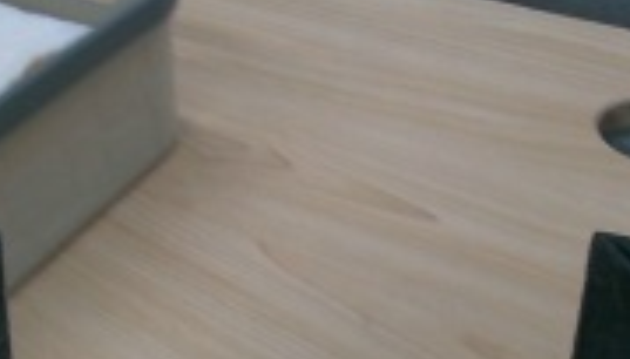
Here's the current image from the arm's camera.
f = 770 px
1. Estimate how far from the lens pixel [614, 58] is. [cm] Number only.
41.9
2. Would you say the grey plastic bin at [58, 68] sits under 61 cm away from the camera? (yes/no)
yes
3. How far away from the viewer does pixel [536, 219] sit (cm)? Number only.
32.8
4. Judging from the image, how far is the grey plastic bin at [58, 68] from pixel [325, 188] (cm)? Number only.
13.1
